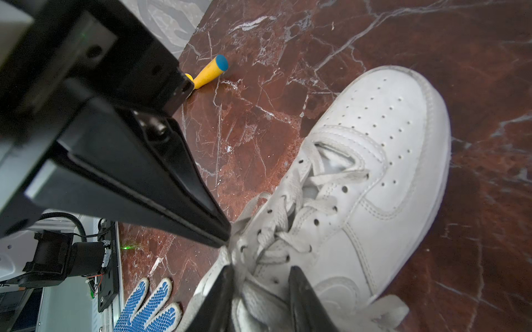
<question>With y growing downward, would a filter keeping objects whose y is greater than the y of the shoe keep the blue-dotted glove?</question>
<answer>Yes</answer>
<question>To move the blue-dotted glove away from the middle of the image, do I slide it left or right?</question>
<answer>Left</answer>
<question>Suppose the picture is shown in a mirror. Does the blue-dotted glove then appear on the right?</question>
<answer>Yes</answer>
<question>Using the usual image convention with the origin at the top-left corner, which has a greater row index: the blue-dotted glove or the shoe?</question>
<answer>The blue-dotted glove</answer>
